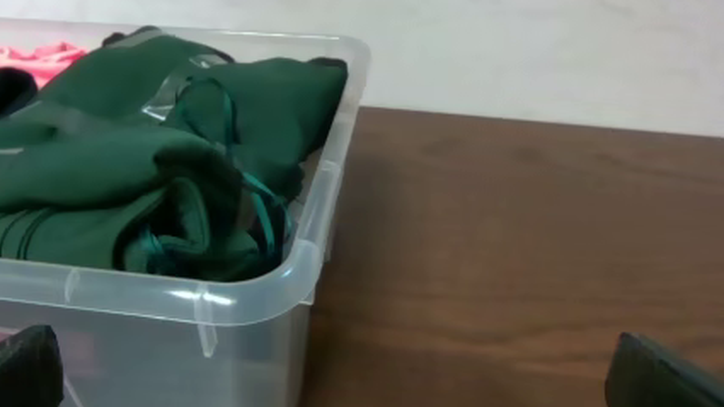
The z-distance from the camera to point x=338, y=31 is 57.9 cm.
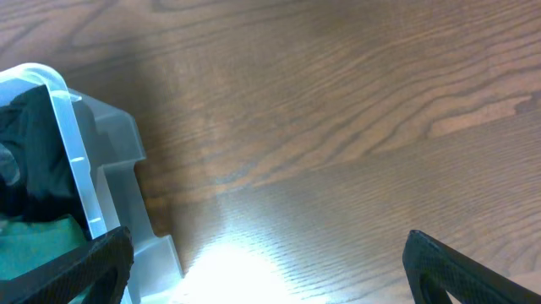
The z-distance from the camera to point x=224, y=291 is 34.6 cm.
